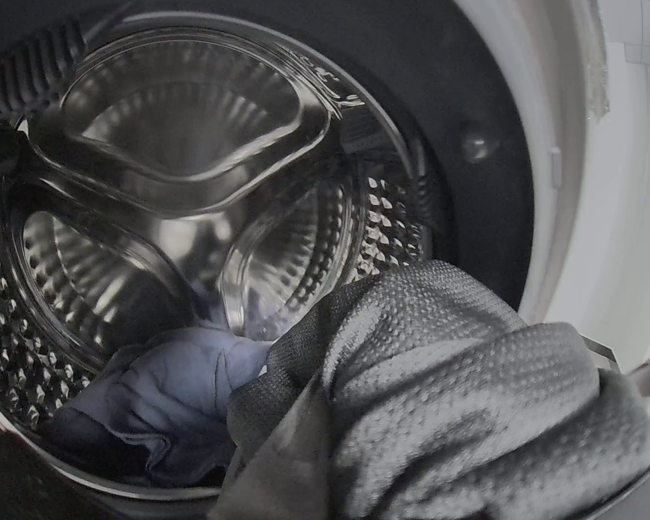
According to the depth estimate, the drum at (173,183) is 256 mm from the camera.
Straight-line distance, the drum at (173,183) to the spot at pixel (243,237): 107 mm.
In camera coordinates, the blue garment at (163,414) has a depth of 214 mm.
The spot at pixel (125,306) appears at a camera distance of 291 mm.
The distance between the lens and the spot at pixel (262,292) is 374 mm.
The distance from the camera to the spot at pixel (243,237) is 313 mm.
